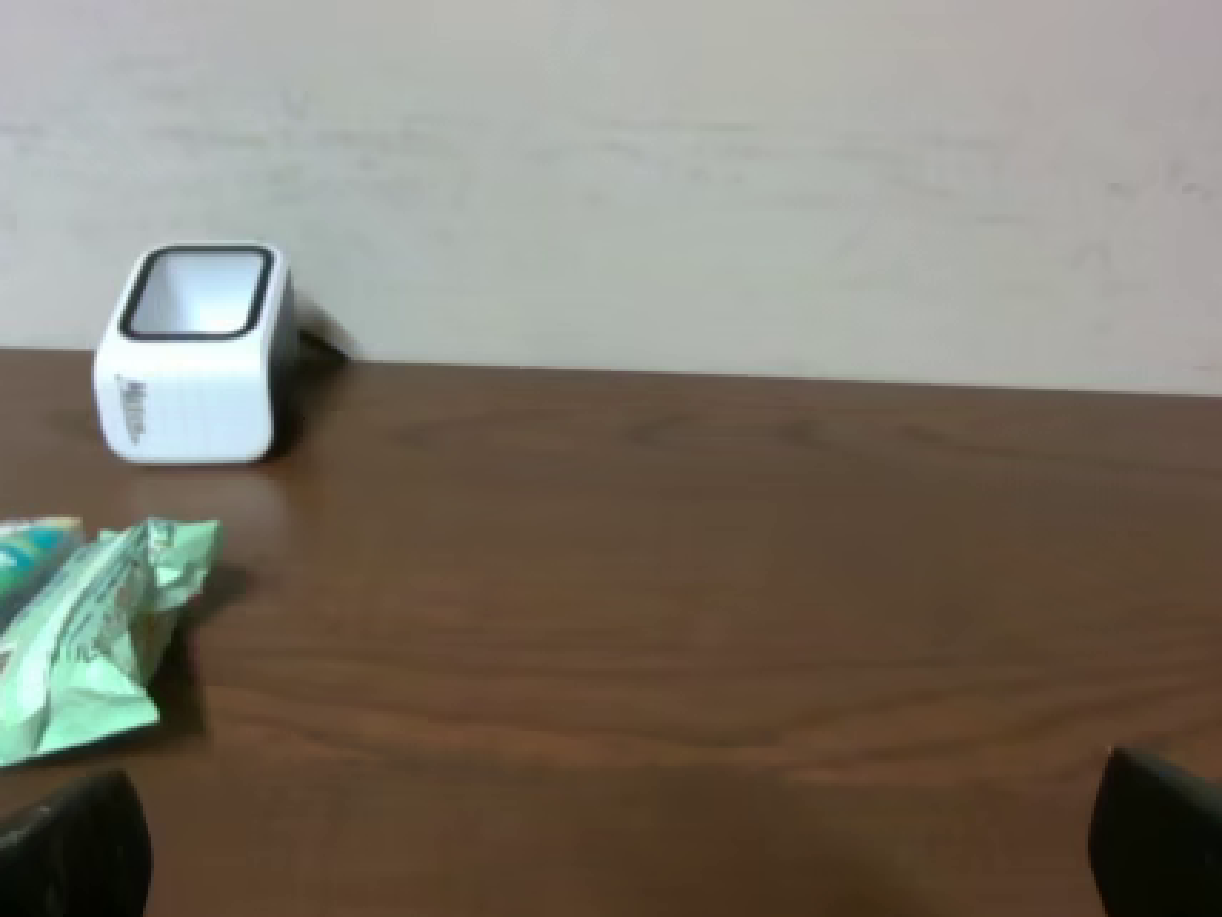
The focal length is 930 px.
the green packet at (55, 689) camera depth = 29.8cm
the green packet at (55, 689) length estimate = 10.6cm
